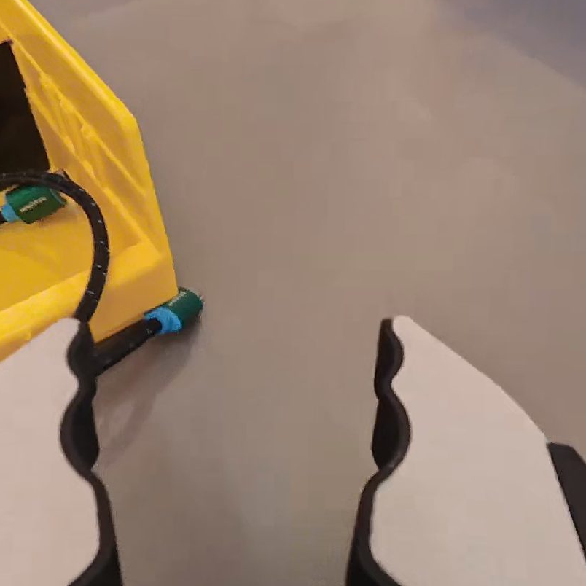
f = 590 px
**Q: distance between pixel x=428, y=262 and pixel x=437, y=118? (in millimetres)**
Approximately 117 millimetres.

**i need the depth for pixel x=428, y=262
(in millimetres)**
Approximately 300 millimetres.

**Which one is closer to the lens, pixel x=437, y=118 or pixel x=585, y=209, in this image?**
Pixel x=585, y=209.

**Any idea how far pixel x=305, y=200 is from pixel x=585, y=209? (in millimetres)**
Approximately 143 millimetres.

